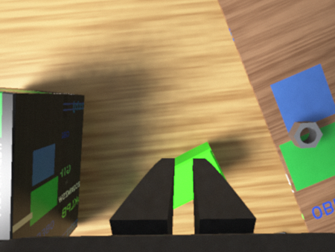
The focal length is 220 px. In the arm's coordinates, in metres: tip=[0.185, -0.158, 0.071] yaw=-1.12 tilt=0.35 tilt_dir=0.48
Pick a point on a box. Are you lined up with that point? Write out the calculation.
Box: pixel (39, 162)
Where the gripper would land: (184, 138)
Gap right in the image ~ -0.082 m
Gap up in the image ~ -0.005 m
Image right, in the arm's axes = (cos(yaw), sin(yaw)) = (cos(-1.12), sin(-1.12)) = (0.436, -0.900)
Image up, in the arm's axes = (-sin(yaw), cos(yaw)) = (0.900, 0.436)
Move = gap right * image right + gap up * image up = -0.082 * (0.436, -0.900) + (-0.005) * (0.900, 0.436) = (-0.040, 0.072) m
Goal = tip + move = (0.185, -0.158) + (-0.040, 0.072) = (0.145, -0.086) m
Distance to move = sqrt((-0.040)**2 + 0.072**2) = 0.082 m
Lined up (within 0.02 m)? 0.082 >= 0.02, so no
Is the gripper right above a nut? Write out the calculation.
Nut: pixel (311, 137)
Where the gripper would land: (184, 138)
Gap right in the image ~ 0.099 m
Gap up in the image ~ 0.002 m
Image right, in the arm's axes = (cos(yaw), sin(yaw)) = (cos(-1.12), sin(-1.12)) = (0.436, -0.900)
Image up, in the arm's axes = (-sin(yaw), cos(yaw)) = (0.900, 0.436)
Move = gap right * image right + gap up * image up = 0.099 * (0.436, -0.900) + 0.002 * (0.900, 0.436) = (0.045, -0.088) m
Goal = tip + move = (0.185, -0.158) + (0.045, -0.088) = (0.230, -0.246) m
Distance to move = sqrt(0.045**2 + (-0.088)**2) = 0.099 m
Lined up (within 0.02 m)? 0.099 >= 0.02, so no
